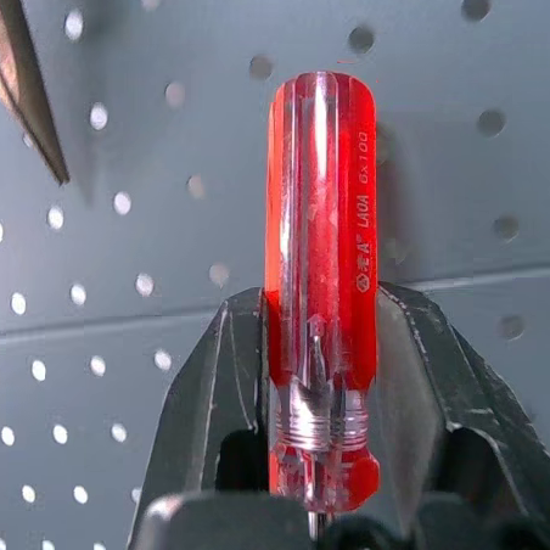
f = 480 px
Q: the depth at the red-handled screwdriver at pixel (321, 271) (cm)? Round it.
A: 9 centimeters.
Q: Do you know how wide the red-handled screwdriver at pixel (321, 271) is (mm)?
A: 23 millimeters.
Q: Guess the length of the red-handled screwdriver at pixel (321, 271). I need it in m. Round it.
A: 0.09 meters.
